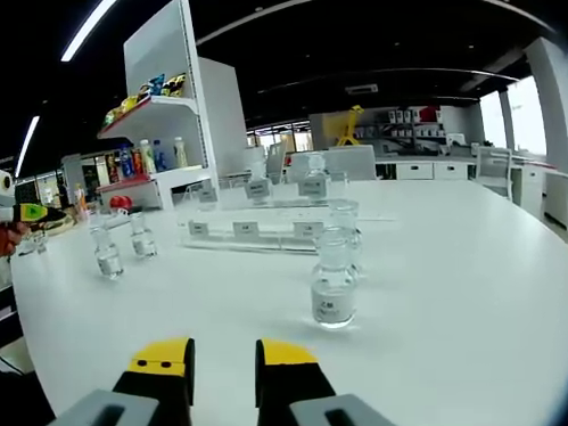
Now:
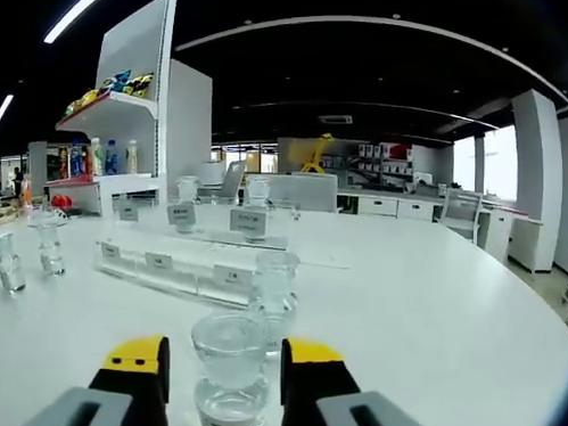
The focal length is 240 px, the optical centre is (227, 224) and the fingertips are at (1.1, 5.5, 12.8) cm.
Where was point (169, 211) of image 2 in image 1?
[246, 188]
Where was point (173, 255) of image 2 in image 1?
[258, 221]
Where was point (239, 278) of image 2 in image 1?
[314, 230]
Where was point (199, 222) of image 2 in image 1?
[272, 193]
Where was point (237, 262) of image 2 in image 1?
[311, 218]
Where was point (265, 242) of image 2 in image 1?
[327, 201]
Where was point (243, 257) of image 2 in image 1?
[314, 214]
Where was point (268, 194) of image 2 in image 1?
[324, 164]
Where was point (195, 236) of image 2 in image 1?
[269, 205]
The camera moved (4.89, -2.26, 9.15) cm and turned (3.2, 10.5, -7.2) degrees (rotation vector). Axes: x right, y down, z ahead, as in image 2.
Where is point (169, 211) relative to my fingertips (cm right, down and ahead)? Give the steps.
Same point in image 1: (246, 188)
Lens distortion: small
Corrected for the turn = (246, 188) rotated by (-3.2, -10.5, 7.2) degrees = (206, 201)
Disparity in x = 206 - 169 = 37 px
Pixels from centre = 206 - 227 = -21 px
Depth = (focal length * move right - pixels from centre * move ahead) / disparity = (240 * 4.89 - (-21) * 9.15) / 37 = (1173.6 - (-192.15)) / 37 = 1365.75 / 37 = 36.9 cm
Right of the camera: about -9.2 cm
Down from the camera: about -2.0 cm
Offset = (right, down, depth) - fingertips = (-9.2, -2.0, 36.9) - (1.1, 5.5, 12.8) = (-10.3, -7.5, 24.1) cm
Between the fingers? no
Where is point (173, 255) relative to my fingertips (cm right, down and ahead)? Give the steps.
Same point in image 1: (258, 221)
Lens distortion: small
Corrected for the turn = (258, 221) rotated by (-3.2, -10.5, 7.2) degrees = (213, 236)
Disparity in x = 213 - 173 = 40 px
Pixels from centre = 213 - 227 = -14 px
Depth = (focal length * move right - pixels from centre * move ahead) / disparity = (240 * 4.89 - (-14) * 9.15) / 40 = (1173.6 - (-128.1)) / 40 = 1301.7 / 40 = 32.5 cm
Right of the camera: about -7.5 cm
Down from the camera: about 4.4 cm
Offset = (right, down, depth) - fingertips = (-7.5, 4.4, 32.5) - (1.1, 5.5, 12.8) = (-8.6, -1.1, 19.7) cm
Between the fingers? no
